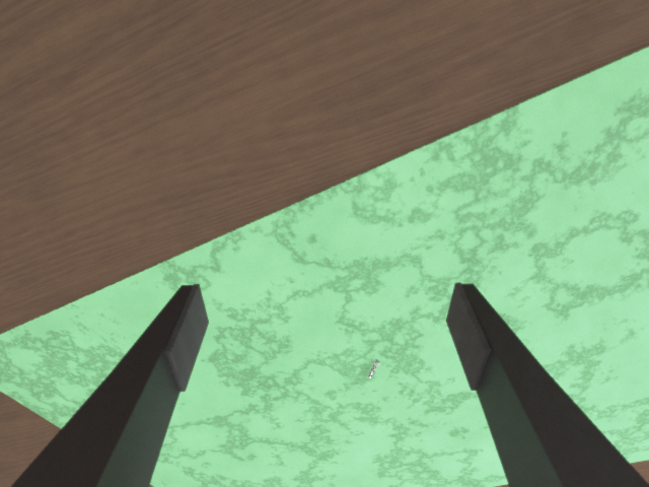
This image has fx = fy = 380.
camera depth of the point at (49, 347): 30.4 cm
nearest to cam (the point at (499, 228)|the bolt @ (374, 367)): the point at (499, 228)
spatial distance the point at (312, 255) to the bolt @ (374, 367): 11.7 cm
